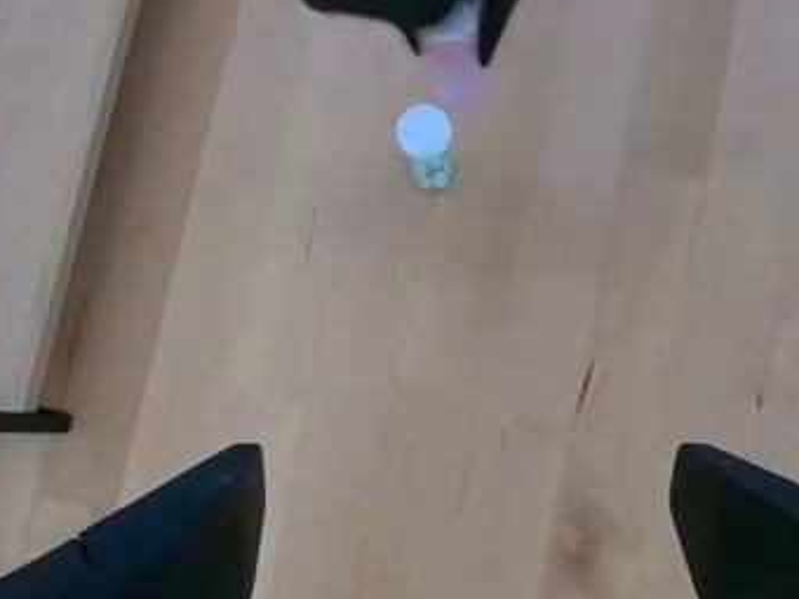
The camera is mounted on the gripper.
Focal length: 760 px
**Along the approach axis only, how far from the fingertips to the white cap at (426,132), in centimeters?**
28.8 centimeters.

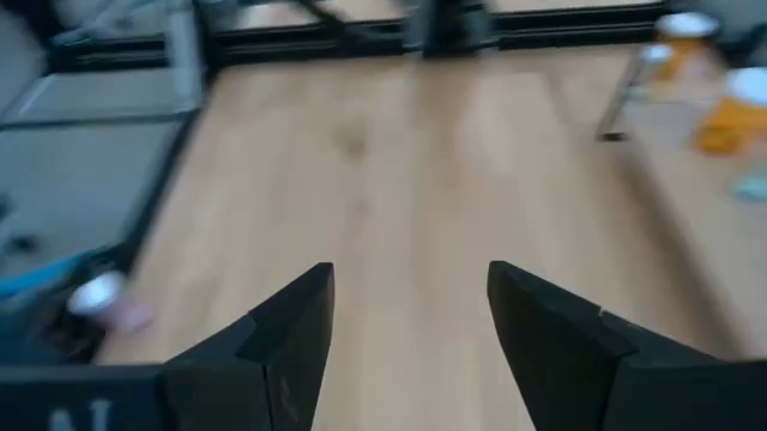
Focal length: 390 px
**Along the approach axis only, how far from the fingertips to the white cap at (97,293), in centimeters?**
16.9 centimeters.

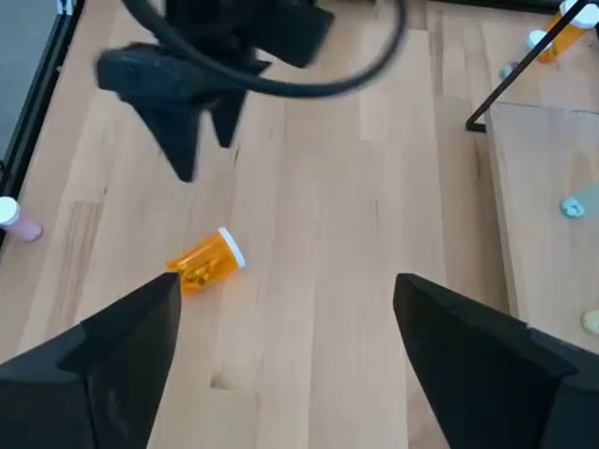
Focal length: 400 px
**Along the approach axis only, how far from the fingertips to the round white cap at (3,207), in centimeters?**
25.3 centimeters.

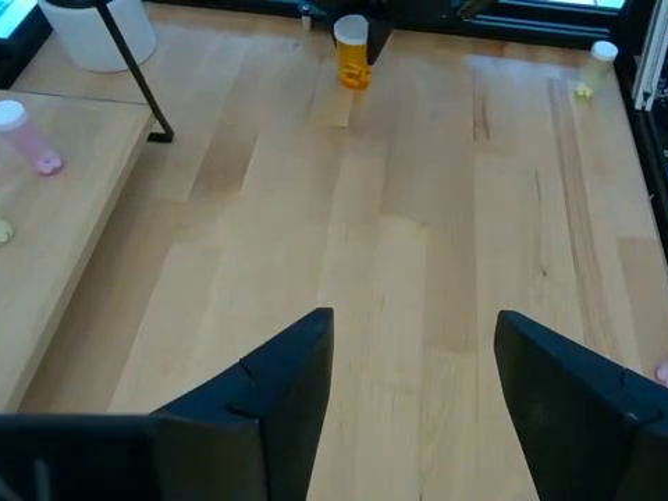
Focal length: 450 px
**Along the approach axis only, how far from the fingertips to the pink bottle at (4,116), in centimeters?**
25.3 centimeters.

